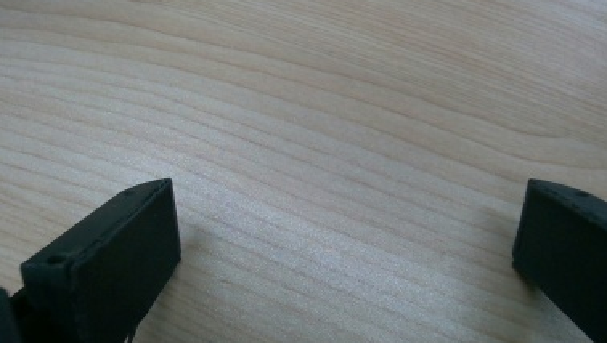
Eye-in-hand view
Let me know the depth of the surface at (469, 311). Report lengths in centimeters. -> 8.9 cm
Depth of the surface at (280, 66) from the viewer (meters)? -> 0.127 m
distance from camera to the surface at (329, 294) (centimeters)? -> 9.2 cm
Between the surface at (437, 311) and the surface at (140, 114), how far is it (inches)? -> 4.3 in
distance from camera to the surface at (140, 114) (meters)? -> 0.119 m
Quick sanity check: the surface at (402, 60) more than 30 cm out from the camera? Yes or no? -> no
